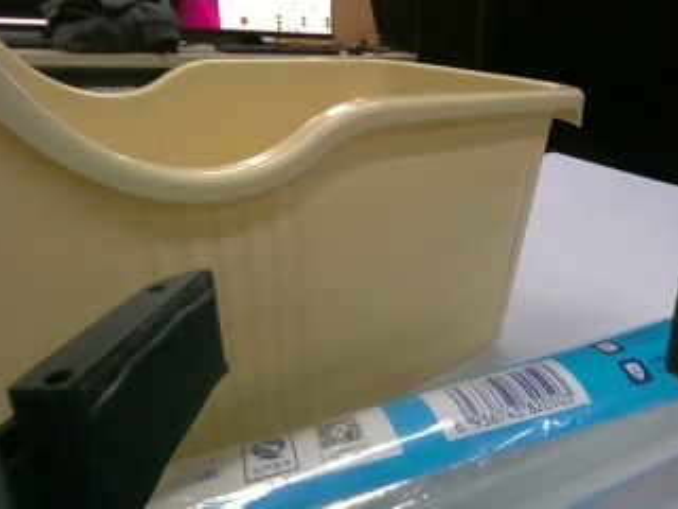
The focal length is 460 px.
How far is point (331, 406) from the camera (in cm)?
21.3
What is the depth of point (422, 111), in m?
0.164
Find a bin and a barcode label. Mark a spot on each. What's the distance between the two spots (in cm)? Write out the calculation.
Bin: at (320, 177), depth ≈ 15.5 cm
Barcode label: at (537, 389), depth ≈ 17.2 cm
Gap in the image plane ≈ 10.9 cm
Depth gap = 17.2 - 15.5 = 1.7 cm
Straight-line distance = √(gap in the image plane² + depth gap²) = √(10.9² + 1.7²) = 11.0 cm
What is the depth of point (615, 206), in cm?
50.7
